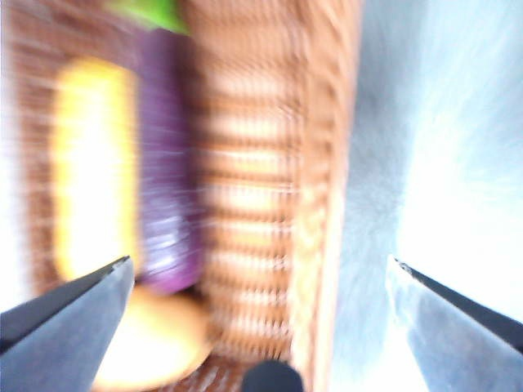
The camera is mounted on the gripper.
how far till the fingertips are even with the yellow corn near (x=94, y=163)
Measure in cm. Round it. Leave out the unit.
8
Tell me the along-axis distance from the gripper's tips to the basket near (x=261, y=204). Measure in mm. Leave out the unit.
81
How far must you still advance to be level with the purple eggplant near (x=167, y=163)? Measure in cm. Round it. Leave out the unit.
7
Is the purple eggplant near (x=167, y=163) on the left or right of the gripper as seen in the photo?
left
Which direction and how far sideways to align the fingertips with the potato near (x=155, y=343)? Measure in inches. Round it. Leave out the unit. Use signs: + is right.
-1
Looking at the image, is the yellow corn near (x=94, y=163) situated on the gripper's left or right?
left
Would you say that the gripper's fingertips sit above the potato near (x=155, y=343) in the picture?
yes
